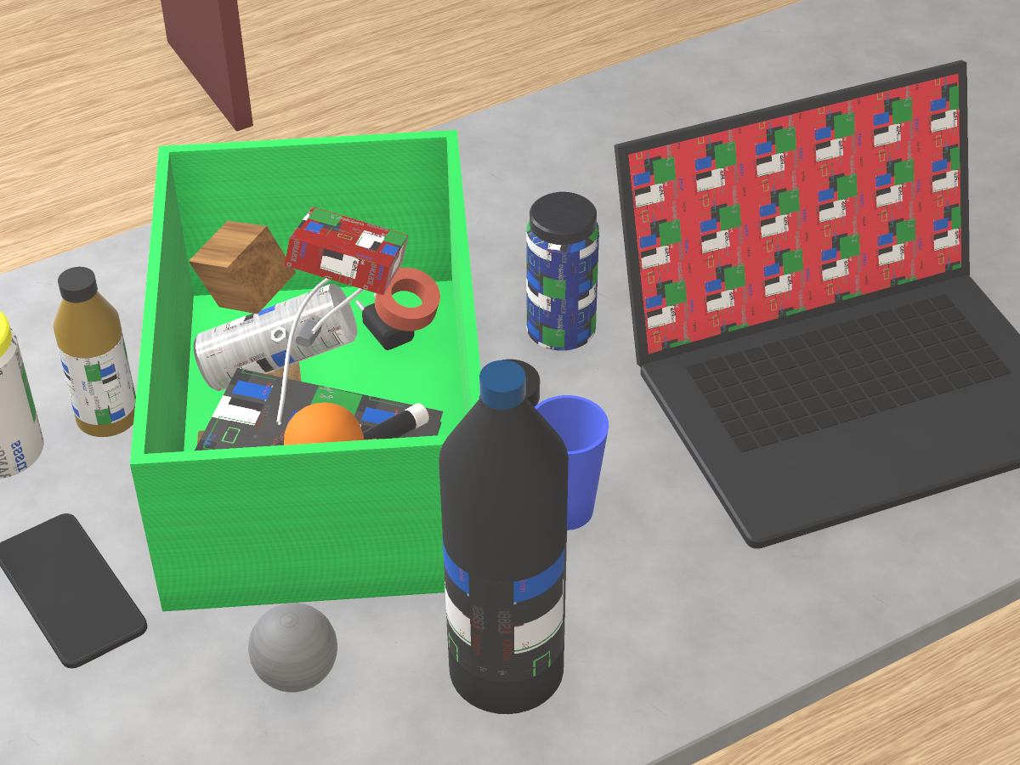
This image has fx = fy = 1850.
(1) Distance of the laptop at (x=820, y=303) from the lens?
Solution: 1.67 metres
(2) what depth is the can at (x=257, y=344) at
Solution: 1.57 metres
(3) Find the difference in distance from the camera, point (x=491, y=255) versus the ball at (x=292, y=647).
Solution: 0.41 metres
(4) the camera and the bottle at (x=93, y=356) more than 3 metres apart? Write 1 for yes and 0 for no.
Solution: 0
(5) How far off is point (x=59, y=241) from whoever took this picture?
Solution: 2.82 metres
